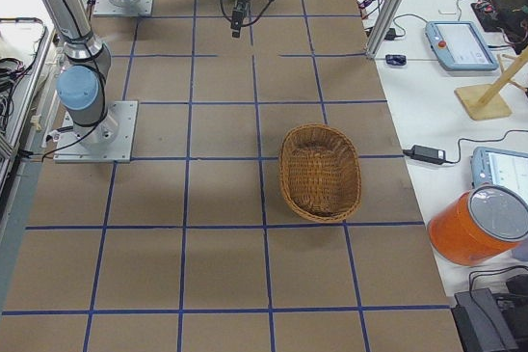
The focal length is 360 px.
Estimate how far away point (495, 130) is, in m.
1.327
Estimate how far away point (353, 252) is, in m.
1.023
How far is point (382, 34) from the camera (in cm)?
129.6
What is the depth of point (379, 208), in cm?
108.5
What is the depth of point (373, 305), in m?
0.951
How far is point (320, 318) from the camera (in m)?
0.934
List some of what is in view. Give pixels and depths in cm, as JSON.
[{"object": "wooden mug tree stand", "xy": [483, 102], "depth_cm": 136.7}, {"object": "orange object", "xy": [482, 224], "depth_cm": 92.0}]
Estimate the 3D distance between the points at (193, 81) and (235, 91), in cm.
16.7
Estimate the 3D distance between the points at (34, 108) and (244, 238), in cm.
184.7
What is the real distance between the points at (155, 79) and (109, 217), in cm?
57.3
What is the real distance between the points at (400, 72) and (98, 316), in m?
1.435
